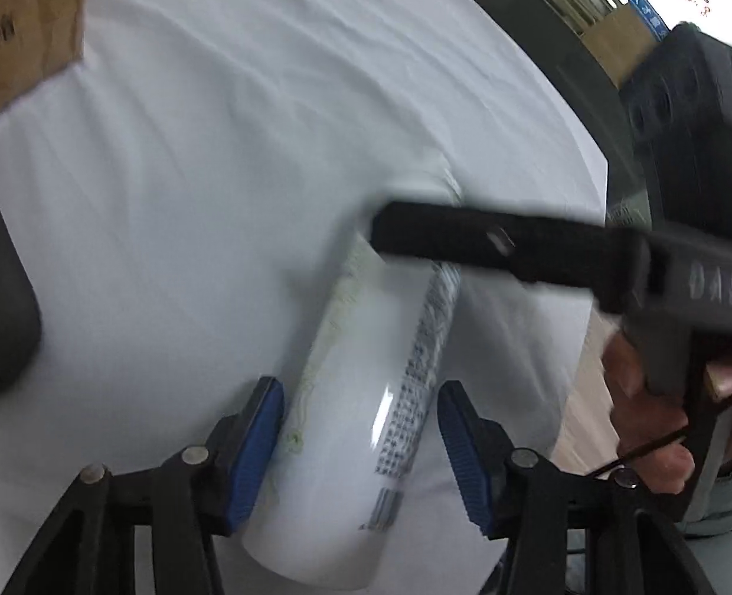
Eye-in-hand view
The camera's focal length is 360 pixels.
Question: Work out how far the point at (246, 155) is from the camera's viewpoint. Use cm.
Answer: 16.5 centimetres.

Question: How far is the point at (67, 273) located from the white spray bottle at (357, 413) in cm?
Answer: 13.0 centimetres.

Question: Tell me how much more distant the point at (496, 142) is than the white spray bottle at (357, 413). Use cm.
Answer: 16.5 centimetres.

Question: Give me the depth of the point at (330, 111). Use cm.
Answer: 19.9 centimetres.

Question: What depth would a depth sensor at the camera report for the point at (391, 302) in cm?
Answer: 13.2 centimetres.

